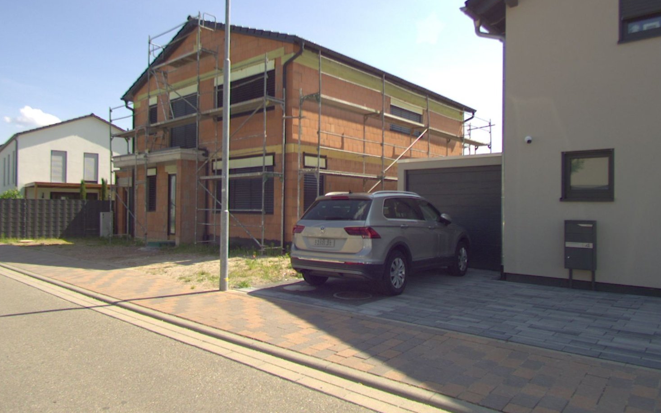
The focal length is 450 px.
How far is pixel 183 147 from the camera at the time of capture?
642 inches

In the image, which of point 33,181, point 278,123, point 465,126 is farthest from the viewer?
point 33,181

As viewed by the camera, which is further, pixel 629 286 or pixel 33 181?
pixel 33 181

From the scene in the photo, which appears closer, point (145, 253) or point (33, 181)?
point (145, 253)

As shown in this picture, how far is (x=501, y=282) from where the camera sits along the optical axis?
28.8ft

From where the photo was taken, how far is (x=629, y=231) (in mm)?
7732

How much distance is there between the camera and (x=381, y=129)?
1614 centimetres

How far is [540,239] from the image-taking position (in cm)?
859

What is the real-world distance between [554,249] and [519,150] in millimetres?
1897

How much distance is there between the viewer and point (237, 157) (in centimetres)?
1402

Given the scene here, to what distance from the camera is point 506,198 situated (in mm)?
9086

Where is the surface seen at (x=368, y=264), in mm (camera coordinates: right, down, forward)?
(541, 815, 6576)

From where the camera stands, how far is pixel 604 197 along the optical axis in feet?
26.5

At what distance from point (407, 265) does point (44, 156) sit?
29.0 m

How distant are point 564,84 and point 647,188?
2.16m

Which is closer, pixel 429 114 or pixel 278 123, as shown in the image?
pixel 278 123

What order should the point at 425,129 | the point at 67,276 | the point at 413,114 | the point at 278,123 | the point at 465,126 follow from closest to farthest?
the point at 67,276 < the point at 278,123 < the point at 425,129 < the point at 413,114 < the point at 465,126

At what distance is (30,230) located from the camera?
19.7m

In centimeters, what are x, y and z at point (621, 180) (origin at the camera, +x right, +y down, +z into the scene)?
(481, -43, 782)

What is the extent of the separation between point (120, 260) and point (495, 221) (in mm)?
9648

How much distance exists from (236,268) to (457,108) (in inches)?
577

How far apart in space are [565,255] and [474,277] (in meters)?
1.68

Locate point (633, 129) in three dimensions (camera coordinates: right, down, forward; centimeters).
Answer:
(495, -123, 772)
